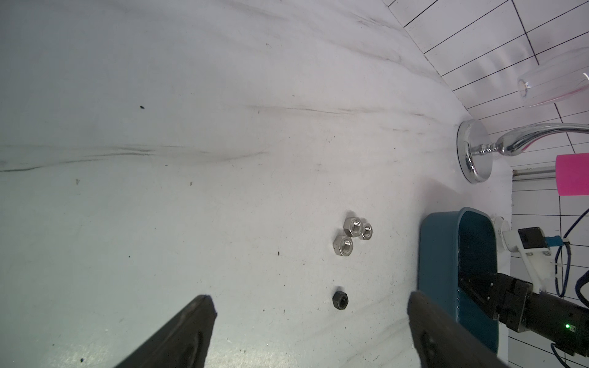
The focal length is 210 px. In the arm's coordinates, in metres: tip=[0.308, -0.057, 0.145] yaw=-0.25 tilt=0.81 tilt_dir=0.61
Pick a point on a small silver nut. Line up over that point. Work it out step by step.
Small silver nut: pixel (342, 244)
Spot straight below the gripper: (227, 252)
Error right in the picture ≈ 0.147 m
Error up in the picture ≈ -0.005 m, ignoring height (the point only appears above the landing spot because of the viewpoint)
Picture right, in the arm's axes = (cos(yaw), sin(yaw)) = (cos(-0.25), sin(-0.25)) = (0.969, -0.247)
Picture up, in the arm's axes = (-sin(yaw), cos(yaw)) = (0.247, 0.969)
Move = error right · picture right + error up · picture up = 0.147 · (0.969, -0.247) + (-0.005) · (0.247, 0.969) = (0.141, -0.041) m
New position = tip + move = (0.308, -0.057) + (0.141, -0.041) = (0.449, -0.098) m
Distance to move = √(0.141² + (-0.041)²) = 0.147 m
Already lined up (within 0.02 m)? 0.147 ≥ 0.02, so no
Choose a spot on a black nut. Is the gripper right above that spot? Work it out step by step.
Black nut: pixel (340, 297)
Spot straight below the gripper: (227, 252)
Error right in the picture ≈ 0.139 m
Error up in the picture ≈ -0.065 m
Picture right, in the arm's axes = (cos(yaw), sin(yaw)) = (cos(-0.25), sin(-0.25)) = (0.969, -0.247)
Picture up, in the arm's axes = (-sin(yaw), cos(yaw)) = (0.247, 0.969)
Move = error right · picture right + error up · picture up = 0.139 · (0.969, -0.247) + (-0.065) · (0.247, 0.969) = (0.119, -0.097) m
New position = tip + move = (0.308, -0.057) + (0.119, -0.097) = (0.427, -0.154) m
Distance to move = √(0.119² + (-0.097)²) = 0.154 m
Lined up (within 0.02 m)? 0.154 ≥ 0.02, so no
